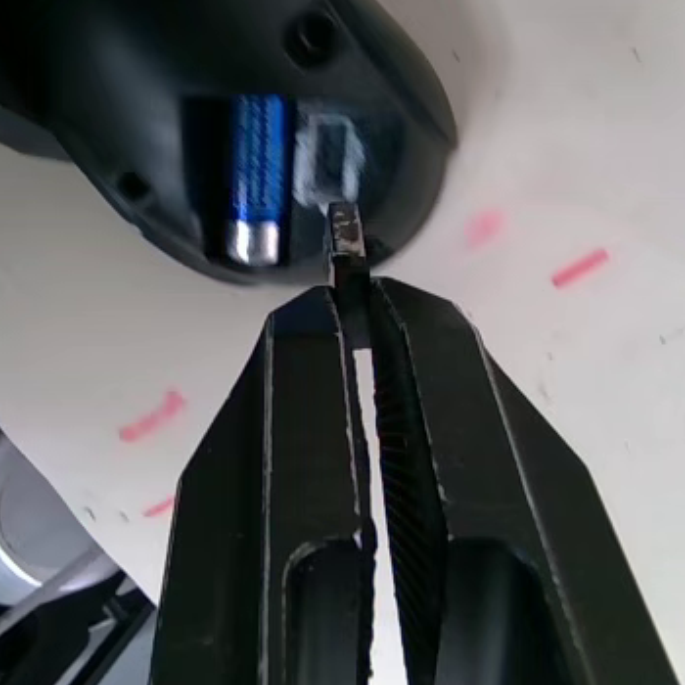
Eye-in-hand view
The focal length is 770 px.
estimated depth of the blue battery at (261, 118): 13.3 centimeters
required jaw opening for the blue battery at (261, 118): 1.0 centimeters
